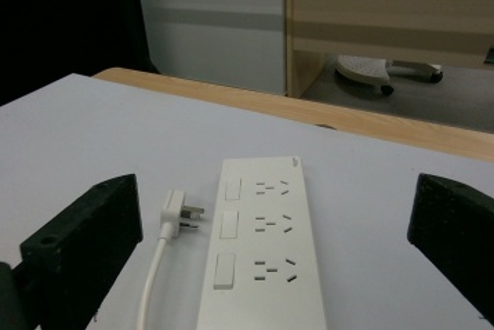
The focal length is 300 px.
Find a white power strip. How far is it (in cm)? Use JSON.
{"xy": [262, 293], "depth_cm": 21.0}
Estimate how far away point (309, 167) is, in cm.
34.6
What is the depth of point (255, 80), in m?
1.67
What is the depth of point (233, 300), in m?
0.21
